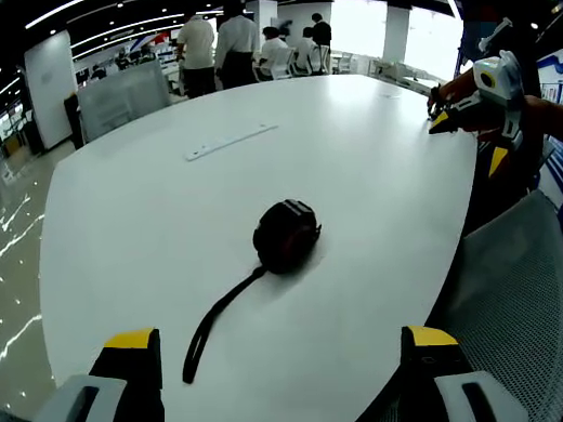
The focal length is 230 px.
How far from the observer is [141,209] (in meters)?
0.392

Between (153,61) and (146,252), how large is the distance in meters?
1.051

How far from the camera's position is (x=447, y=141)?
2.257ft

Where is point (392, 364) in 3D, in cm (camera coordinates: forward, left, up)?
(20.1, -12.7, -17.7)

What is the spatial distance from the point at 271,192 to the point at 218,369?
12.15 inches

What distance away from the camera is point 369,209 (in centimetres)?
39.4

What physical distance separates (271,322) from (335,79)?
1.501 meters

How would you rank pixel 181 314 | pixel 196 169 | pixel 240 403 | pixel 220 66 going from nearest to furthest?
pixel 240 403 → pixel 181 314 → pixel 196 169 → pixel 220 66

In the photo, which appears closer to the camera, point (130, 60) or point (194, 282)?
point (194, 282)

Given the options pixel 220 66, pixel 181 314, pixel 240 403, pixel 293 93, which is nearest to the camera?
pixel 240 403

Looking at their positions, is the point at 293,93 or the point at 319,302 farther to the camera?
the point at 293,93

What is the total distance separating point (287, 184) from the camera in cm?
44.3

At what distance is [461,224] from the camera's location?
36.5cm

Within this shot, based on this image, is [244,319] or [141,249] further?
[141,249]

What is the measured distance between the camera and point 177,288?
278mm

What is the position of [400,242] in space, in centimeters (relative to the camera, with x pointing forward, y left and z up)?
(33.6, -19.2, -5.1)

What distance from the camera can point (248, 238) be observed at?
344mm

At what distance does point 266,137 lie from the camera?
23.47 inches

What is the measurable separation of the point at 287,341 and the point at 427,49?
5885 mm

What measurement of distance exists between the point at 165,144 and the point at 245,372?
615mm

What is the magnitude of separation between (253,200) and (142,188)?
261 millimetres

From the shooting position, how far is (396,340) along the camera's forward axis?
223mm

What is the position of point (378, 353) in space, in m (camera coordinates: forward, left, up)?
(0.214, -0.111, -0.165)
